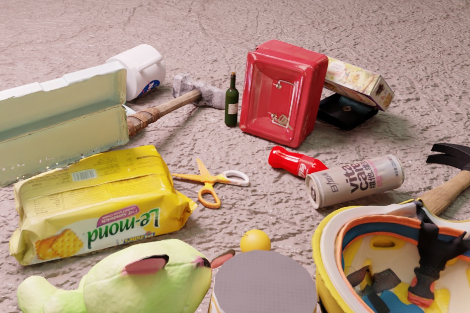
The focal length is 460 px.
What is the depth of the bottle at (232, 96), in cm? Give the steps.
Opposite edges: (233, 72), (229, 127)
Actual span across the view ≈ 10.2 cm
Span in pixels = √((233 − 229)² + (127 − 72)²) = 55 px
Depth = focal length × actual span ÷ span in pixels = 460 × 10.2 ÷ 55 = 85.3 cm
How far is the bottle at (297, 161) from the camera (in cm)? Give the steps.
Opposite edges: (271, 149), (327, 168)
Actual span across the view ≈ 9.6 cm
Span in pixels = √((327 − 271)² + (168 − 149)²) = 59 px
Depth = focal length × actual span ÷ span in pixels = 460 × 9.6 ÷ 59 = 74.8 cm
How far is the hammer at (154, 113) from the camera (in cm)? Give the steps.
Opposite edges: (126, 122), (225, 91)
Actual span across the view ≈ 18.4 cm
Span in pixels = √((225 − 126)² + (122 − 91)²) = 104 px
Depth = focal length × actual span ÷ span in pixels = 460 × 18.4 ÷ 104 = 81.4 cm
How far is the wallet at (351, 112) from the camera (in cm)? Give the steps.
Opposite edges: (321, 100), (370, 118)
Actual span across the view ≈ 10.3 cm
Span in pixels = √((370 − 321)² + (118 − 100)²) = 52 px
Depth = focal length × actual span ÷ span in pixels = 460 × 10.3 ÷ 52 = 91.1 cm
